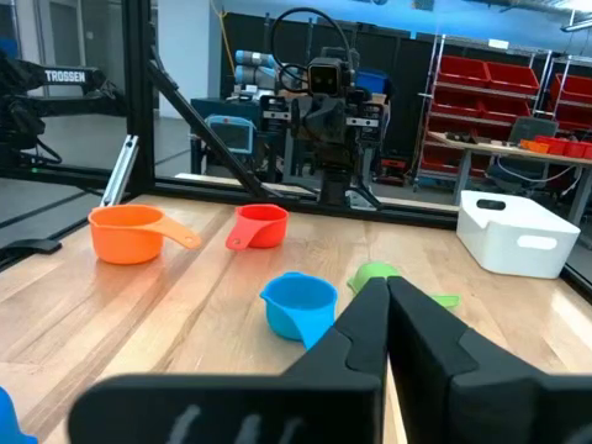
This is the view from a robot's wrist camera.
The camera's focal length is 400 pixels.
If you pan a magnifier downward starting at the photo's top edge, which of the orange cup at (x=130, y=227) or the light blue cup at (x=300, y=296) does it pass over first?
the orange cup
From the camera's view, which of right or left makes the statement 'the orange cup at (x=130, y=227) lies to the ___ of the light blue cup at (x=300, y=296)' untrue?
right
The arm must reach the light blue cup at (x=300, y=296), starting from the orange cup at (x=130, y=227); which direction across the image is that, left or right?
right
